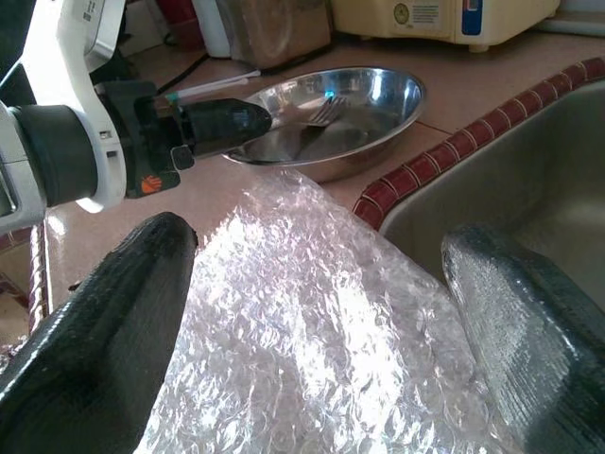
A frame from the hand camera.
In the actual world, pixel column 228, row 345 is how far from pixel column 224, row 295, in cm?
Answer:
Roughly 3 cm.
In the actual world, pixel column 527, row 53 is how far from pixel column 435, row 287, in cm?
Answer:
Roughly 32 cm.
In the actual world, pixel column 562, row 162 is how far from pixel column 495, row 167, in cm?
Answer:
Roughly 9 cm.
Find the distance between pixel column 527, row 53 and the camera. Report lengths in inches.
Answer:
Estimated at 14 in.
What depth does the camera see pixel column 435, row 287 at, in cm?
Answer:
The camera is 14 cm from pixel column 435, row 287.
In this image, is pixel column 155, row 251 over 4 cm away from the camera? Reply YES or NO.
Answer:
YES
